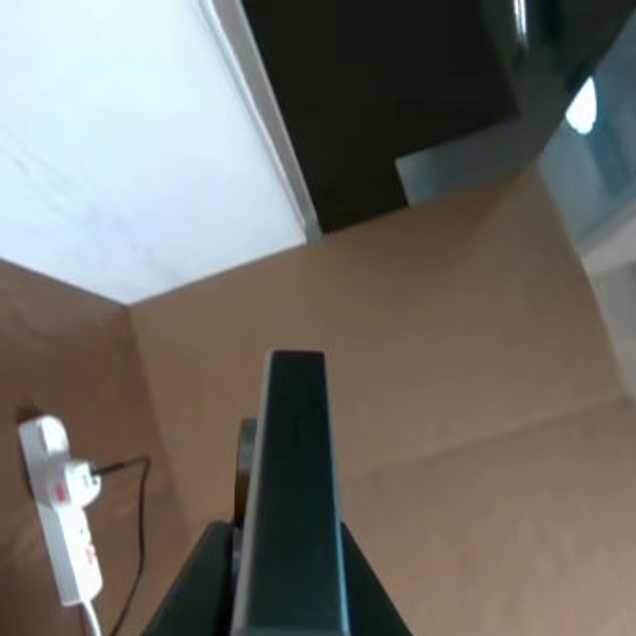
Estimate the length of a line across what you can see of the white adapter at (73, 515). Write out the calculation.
Actual size ~ 20.5 cm
Opposite edges: (49, 416), (93, 595)
Apparent size = sqrt((93 - 49)**2 + (595 - 416)**2) = 184 px
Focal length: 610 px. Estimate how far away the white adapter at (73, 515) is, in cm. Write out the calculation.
Distance = focal length * actual size / apparent size = 610 * 20.5 / 184 = 68.0 cm
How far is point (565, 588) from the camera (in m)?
0.94
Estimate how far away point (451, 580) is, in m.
0.97
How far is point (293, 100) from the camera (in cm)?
77.6
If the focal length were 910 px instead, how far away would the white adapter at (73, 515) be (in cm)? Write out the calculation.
Distance = focal length * actual size / apparent size = 910 * 20.5 / 184 = 101.4 cm
